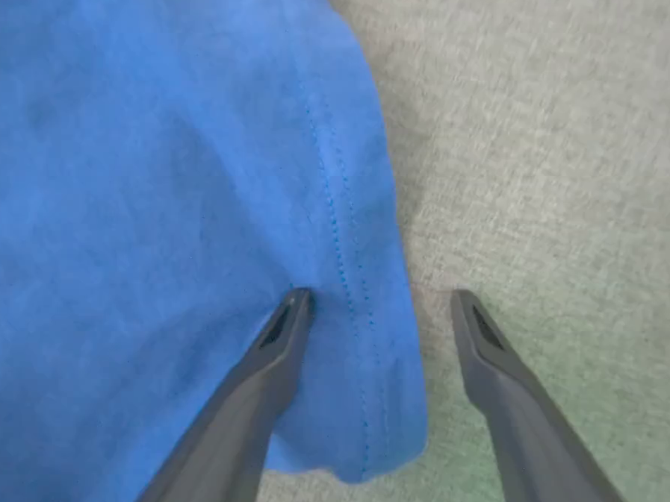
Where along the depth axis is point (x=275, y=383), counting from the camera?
I'd say 0.082 meters.
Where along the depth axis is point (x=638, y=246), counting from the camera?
I'd say 0.091 meters.
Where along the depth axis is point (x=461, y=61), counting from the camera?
I'd say 0.111 meters.
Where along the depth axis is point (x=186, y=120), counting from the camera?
I'd say 0.124 meters.
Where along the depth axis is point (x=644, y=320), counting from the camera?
I'd say 0.088 meters.
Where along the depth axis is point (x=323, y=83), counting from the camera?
I'd say 0.104 meters.
